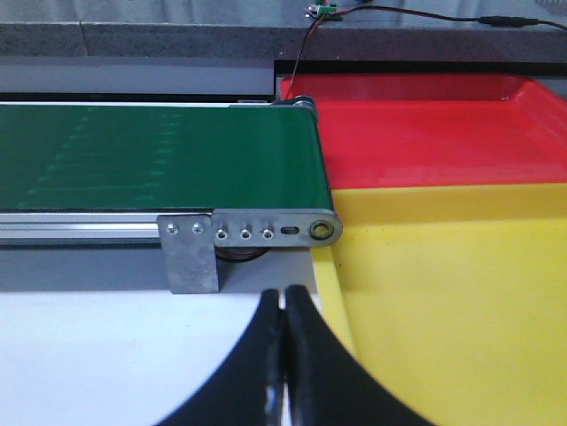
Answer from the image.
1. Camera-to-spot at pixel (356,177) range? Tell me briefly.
About 42.2 cm from the camera.
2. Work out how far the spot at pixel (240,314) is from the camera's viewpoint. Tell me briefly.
29.1 cm from the camera.
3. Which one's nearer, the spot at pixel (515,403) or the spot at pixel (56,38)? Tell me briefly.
Should be the spot at pixel (515,403).
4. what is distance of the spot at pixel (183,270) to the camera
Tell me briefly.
Roughly 29.0 cm.
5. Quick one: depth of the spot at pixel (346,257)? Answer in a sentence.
That's 33.1 cm.
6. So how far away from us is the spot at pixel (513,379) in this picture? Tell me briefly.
Roughly 25.5 cm from the viewpoint.
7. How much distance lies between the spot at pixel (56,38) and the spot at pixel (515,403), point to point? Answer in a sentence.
They're about 54.3 cm apart.
